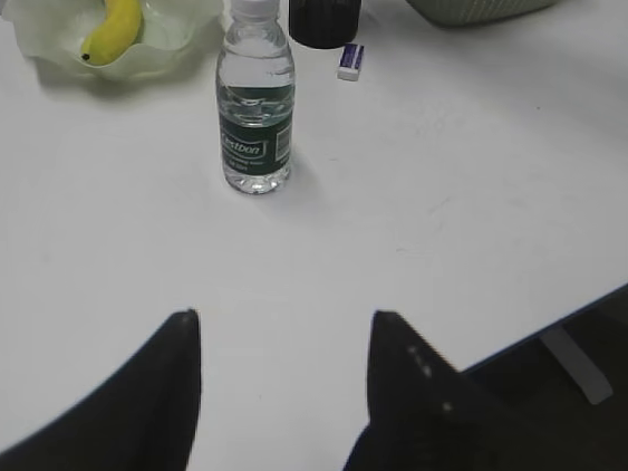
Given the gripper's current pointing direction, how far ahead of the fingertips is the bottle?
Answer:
27.9 cm.
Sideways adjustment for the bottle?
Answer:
1.5 cm to the left.
